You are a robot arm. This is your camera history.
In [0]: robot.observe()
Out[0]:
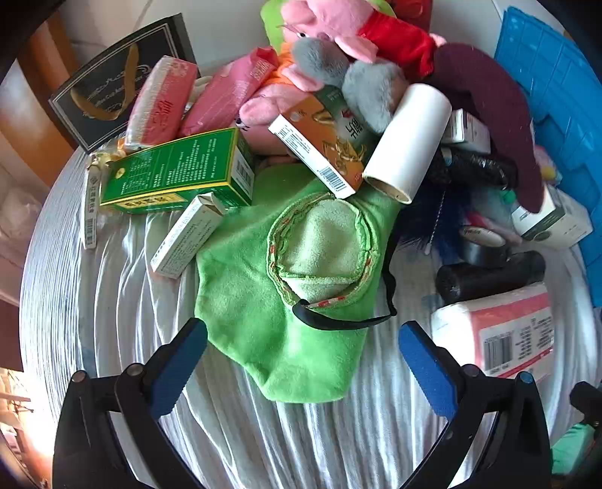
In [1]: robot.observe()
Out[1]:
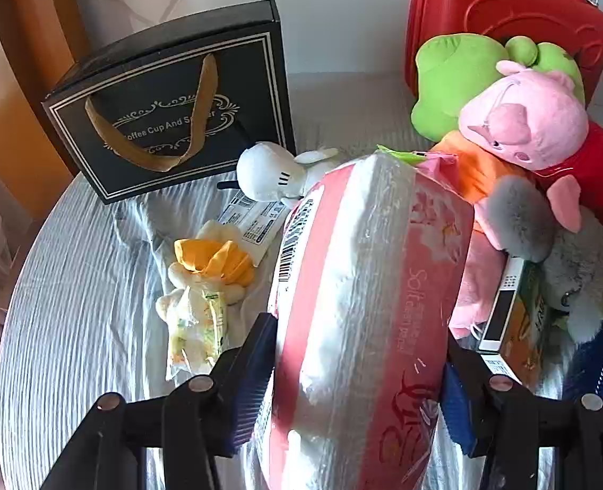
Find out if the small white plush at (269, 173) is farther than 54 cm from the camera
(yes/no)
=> no
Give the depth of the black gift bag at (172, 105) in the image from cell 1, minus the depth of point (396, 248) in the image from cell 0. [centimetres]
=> 12.6 cm
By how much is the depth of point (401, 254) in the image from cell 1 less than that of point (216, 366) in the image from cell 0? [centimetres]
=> 6.3 cm
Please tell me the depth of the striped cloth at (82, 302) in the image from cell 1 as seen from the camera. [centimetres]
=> 32.2 cm
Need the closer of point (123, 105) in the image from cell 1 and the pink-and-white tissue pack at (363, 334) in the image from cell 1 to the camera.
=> the pink-and-white tissue pack at (363, 334) in the image from cell 1
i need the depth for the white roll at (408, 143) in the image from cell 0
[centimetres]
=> 14.2 cm
